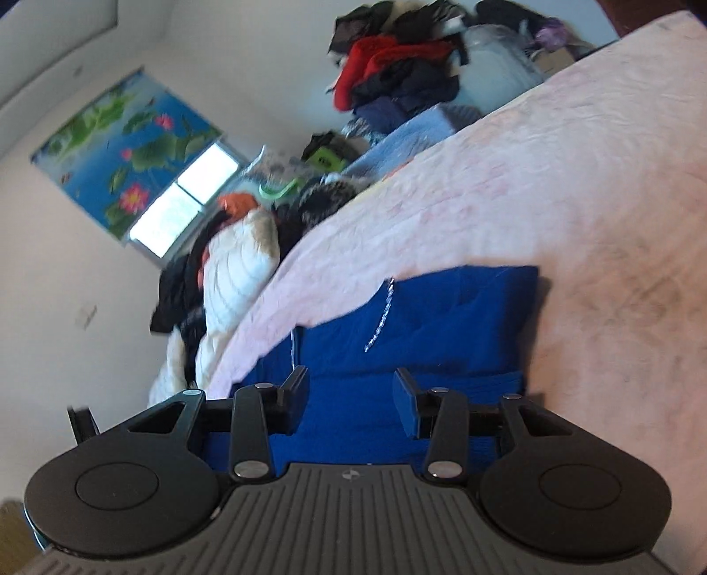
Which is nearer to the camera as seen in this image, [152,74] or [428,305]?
[428,305]

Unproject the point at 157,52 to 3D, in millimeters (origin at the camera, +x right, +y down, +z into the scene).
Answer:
(-1746, -2203, 1971)

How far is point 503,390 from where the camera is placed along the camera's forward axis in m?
0.159

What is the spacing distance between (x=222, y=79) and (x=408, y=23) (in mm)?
1941

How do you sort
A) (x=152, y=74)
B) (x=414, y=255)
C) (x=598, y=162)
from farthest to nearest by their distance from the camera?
(x=152, y=74) → (x=414, y=255) → (x=598, y=162)

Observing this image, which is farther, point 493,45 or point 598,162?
point 493,45

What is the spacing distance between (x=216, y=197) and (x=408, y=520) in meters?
2.565

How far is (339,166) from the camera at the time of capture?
7.495ft

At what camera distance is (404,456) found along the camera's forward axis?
0.173 m

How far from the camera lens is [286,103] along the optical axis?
239.1 centimetres

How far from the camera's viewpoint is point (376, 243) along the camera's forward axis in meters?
0.427

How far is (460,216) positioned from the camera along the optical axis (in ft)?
1.029

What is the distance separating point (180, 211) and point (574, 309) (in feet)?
8.009

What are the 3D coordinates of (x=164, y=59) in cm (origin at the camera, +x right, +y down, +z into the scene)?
(-166.5, -211.6, 201.2)

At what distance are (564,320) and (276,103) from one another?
290.4 cm

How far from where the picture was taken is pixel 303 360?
0.379 m

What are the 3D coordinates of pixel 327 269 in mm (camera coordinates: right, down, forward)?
(-36, -41, 510)

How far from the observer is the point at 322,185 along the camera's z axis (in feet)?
2.476

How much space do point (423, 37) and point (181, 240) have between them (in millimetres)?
1978

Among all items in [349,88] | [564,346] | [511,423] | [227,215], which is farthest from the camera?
[349,88]

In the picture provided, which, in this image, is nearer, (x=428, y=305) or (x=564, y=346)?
(x=564, y=346)

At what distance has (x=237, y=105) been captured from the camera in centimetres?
240.0

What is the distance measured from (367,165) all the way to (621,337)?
0.811 metres
